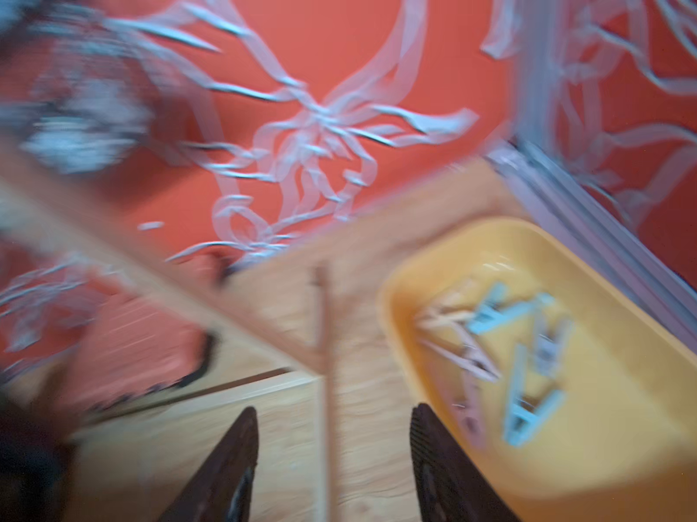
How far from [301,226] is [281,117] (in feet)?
0.580

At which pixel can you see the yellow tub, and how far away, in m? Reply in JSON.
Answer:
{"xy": [607, 451], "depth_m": 0.229}

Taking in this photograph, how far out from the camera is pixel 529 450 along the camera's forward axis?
243 millimetres

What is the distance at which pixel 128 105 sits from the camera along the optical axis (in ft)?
1.102

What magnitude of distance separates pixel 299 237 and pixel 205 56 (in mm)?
275

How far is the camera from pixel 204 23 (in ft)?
0.968

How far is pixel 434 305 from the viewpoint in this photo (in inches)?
13.05

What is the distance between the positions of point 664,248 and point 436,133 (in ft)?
0.910

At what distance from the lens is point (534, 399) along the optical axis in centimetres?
25.9

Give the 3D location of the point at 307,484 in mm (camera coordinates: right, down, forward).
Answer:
(-42, 211, 299)

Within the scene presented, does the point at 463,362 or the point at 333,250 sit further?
the point at 333,250

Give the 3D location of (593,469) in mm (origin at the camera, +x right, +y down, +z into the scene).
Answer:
(180, 142, 225)

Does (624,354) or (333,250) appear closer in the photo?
(624,354)

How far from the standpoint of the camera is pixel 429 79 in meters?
0.377

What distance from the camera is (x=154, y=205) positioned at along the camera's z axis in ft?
1.429

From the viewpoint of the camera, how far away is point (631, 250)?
1.056 feet

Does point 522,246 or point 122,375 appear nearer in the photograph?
point 522,246

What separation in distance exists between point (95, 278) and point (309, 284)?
411 mm
